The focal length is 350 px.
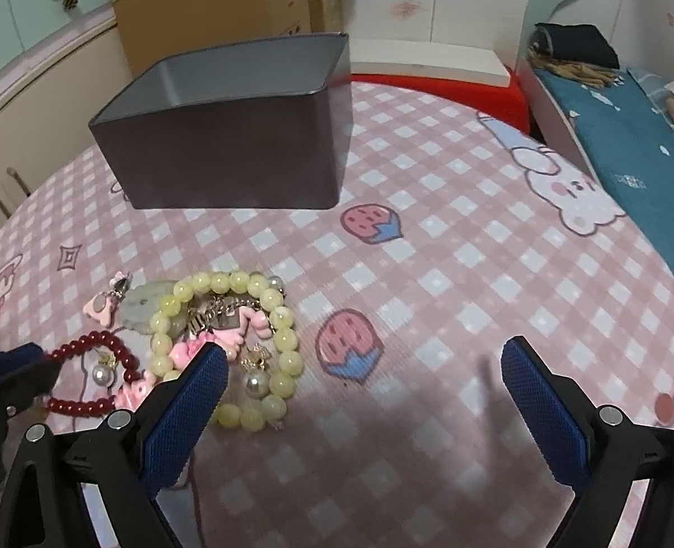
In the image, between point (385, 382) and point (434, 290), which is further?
point (434, 290)

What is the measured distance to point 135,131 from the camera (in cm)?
15.1

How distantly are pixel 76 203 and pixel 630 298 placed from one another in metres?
0.385

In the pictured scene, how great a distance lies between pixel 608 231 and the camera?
0.160 meters

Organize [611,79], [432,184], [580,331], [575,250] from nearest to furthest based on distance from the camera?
[580,331] < [575,250] < [432,184] < [611,79]

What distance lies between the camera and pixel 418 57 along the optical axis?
1.055 m

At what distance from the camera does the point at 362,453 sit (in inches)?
4.56

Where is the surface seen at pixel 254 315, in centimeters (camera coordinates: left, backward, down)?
(3.5, -14.4, 1.8)

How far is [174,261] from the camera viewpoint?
0.175m

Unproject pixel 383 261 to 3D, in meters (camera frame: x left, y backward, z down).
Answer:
(-0.022, -0.163, -0.006)

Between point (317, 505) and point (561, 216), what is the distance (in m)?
0.193

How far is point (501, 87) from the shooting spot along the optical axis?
982mm

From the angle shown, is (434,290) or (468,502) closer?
(468,502)

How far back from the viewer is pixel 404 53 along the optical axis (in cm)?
108.2

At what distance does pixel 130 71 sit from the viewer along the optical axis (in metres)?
0.746

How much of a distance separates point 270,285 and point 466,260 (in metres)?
0.093

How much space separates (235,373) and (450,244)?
118 millimetres

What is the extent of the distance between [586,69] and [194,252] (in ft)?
4.449

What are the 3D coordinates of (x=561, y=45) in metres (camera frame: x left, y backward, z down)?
(-0.772, -0.816, -0.790)

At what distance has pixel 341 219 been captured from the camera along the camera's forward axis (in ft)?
0.595

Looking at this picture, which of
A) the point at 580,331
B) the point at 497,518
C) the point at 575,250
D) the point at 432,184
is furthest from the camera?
the point at 432,184

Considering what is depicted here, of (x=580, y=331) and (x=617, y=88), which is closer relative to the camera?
(x=580, y=331)

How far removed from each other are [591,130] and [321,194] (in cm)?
95.2
